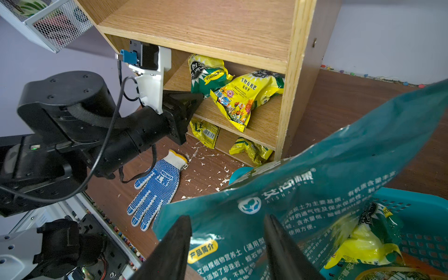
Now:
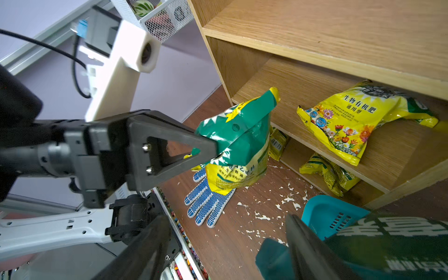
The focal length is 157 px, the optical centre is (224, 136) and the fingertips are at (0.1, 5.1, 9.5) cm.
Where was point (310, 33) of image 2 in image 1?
[182, 26]
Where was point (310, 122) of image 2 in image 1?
[217, 101]
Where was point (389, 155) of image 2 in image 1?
[275, 122]
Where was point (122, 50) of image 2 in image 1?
out of view
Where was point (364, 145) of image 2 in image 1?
[248, 115]
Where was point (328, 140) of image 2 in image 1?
[227, 114]
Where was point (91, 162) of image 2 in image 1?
out of view
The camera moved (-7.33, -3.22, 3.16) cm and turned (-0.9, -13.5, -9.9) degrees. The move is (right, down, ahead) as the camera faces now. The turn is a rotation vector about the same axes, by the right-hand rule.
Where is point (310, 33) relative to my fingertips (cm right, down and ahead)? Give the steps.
Match in image 1: (182, 26)
Lens distortion: small
Corrected for the turn = (182, 26) rotated by (0.9, 13.5, 9.9) degrees = (239, 22)
Disparity in x = 239 − 310 = -71 px
Pixels from centre = 239 − 224 = 15 px
Depth = (focal length × move right − pixels from centre × move ahead) ÷ disparity = (157 × (-7.33) − 15 × 3.16) ÷ (-71) = (-1150.81 − 47.4) ÷ (-71) = -1198.21 ÷ (-71) = 16.9 cm
Right of the camera ≈ 9.2 cm
Down from the camera ≈ -10.3 cm
Offset = (right, down, depth) − fingertips = (9.2, -10.3, 16.9) − (0.1, 5.1, 9.5) = (9.1, -15.4, 7.4) cm
Between the fingers? no
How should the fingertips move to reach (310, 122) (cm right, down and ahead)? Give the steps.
Match in image 1: (217, 101)
Lens distortion: small
Corrected for the turn = (217, 101) rotated by (0.9, 13.5, 9.9) degrees = (261, 100)
Disparity in x = 261 − 310 = -49 px
Pixels from centre = 261 − 224 = 37 px
Depth = (focal length × move right − pixels from centre × move ahead) ÷ disparity = (157 × (-7.33) − 37 × 3.16) ÷ (-49) = (-1150.81 − 116.92) ÷ (-49) = -1267.73 ÷ (-49) = 25.9 cm
Right of the camera = (x − centre x) × depth ÷ focal length = (310 − 224) × 25.9 ÷ 157 = 14.2 cm
Down from the camera = (y − centre y) × depth ÷ focal length = (122 − 136) × 25.9 ÷ 157 = -2.3 cm
Offset = (right, down, depth) − fingertips = (14.2, -2.3, 25.9) − (0.1, 5.1, 9.5) = (14.1, -7.4, 16.4) cm
Between the fingers? no
